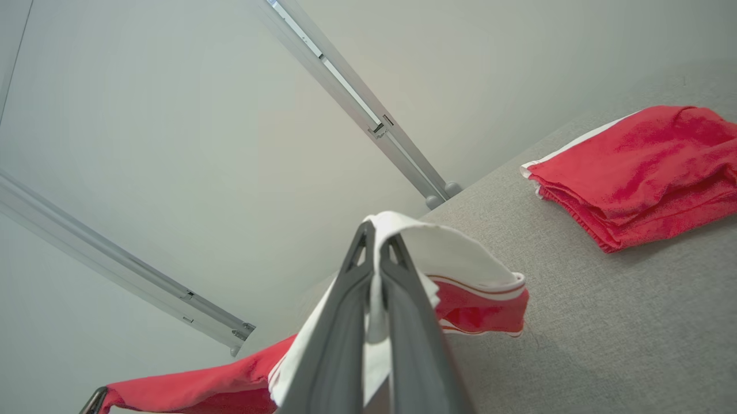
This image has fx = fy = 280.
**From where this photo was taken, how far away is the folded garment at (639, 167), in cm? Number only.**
24.4

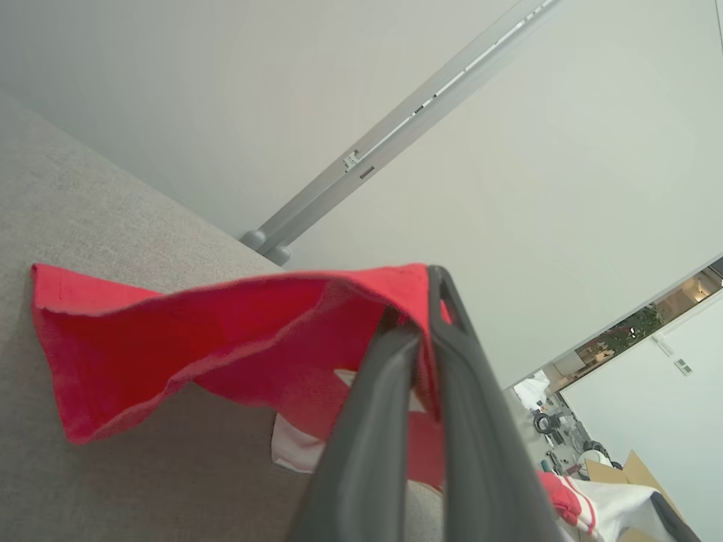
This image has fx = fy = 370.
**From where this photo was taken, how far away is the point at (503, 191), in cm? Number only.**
79.8

